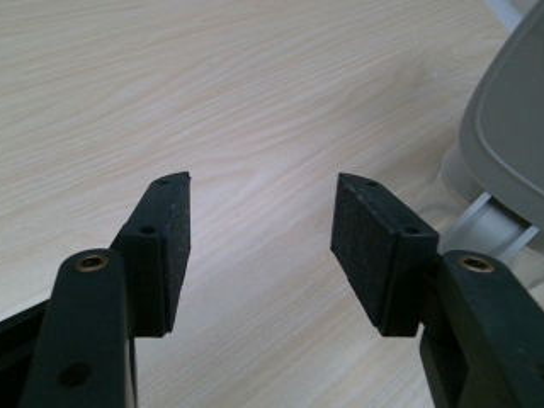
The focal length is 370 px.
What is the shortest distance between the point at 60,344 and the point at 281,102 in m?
0.285

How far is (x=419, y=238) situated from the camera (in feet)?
0.267

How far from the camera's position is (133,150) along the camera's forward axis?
0.254 meters

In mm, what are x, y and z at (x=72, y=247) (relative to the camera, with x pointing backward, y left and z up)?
(-202, 115, -25)

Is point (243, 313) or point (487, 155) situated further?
point (243, 313)

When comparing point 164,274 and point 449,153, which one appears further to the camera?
point 449,153

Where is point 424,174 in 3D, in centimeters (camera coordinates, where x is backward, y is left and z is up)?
(-29.1, -11.5, 2.3)

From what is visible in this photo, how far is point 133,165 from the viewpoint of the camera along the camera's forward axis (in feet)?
0.805

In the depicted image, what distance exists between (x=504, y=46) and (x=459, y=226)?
6.7 centimetres

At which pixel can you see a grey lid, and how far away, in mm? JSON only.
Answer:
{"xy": [538, 128], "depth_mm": 127}

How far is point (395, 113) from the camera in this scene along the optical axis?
0.331 meters

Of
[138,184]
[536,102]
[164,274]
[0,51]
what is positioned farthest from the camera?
[0,51]

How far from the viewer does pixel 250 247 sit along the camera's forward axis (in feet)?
0.735

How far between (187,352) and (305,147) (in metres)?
0.172

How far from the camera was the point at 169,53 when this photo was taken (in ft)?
1.082

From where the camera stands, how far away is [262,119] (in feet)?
0.973

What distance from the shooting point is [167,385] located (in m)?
0.171
